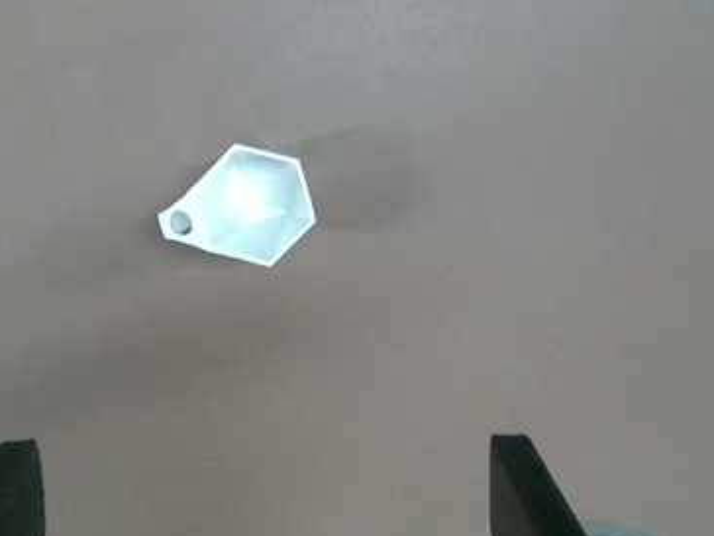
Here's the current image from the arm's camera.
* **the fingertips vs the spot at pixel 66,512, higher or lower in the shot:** higher
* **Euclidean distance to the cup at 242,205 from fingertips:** 434 millimetres
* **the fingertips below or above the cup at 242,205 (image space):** below
